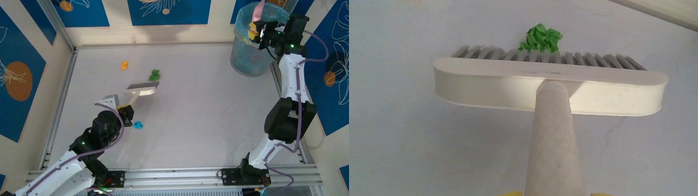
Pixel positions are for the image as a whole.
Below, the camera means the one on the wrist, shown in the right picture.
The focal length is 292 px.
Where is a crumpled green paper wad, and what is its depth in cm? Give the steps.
Position in the image: (541, 38)
Endpoints: (526, 36), (560, 39)
Apparent size = sqrt((560 - 526)**2 + (39 - 36)**2) = 34 px
Physical size ~ 4.8 cm
Depth = focal length * physical size / apparent size = 292 * 4.8 / 34 = 41.2 cm
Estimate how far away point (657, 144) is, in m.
0.412
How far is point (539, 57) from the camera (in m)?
0.213
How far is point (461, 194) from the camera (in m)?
0.262
